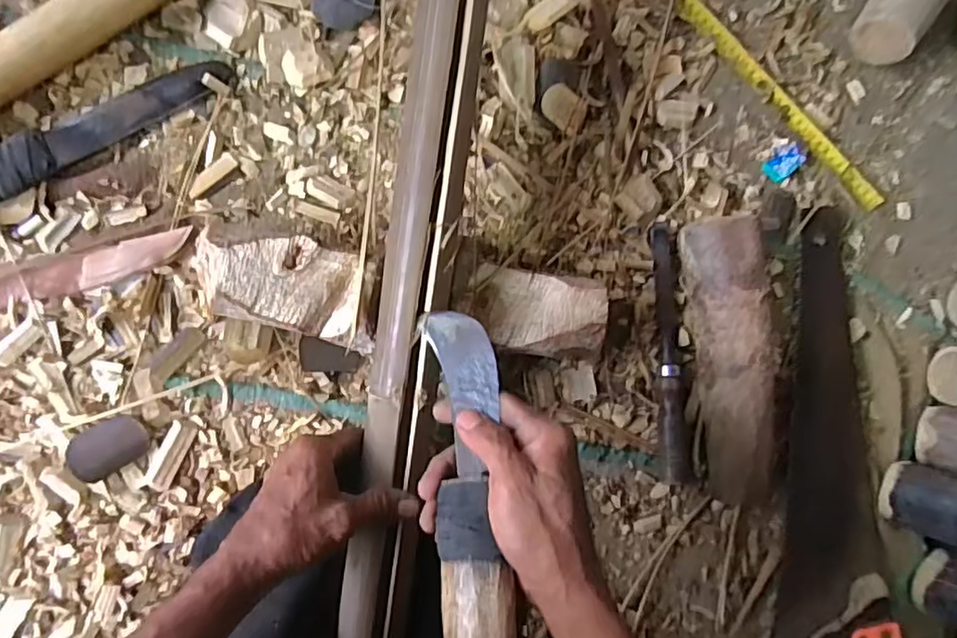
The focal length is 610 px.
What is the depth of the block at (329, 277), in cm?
50.5
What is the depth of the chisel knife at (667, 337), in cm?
57.4
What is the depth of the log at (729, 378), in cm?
55.5
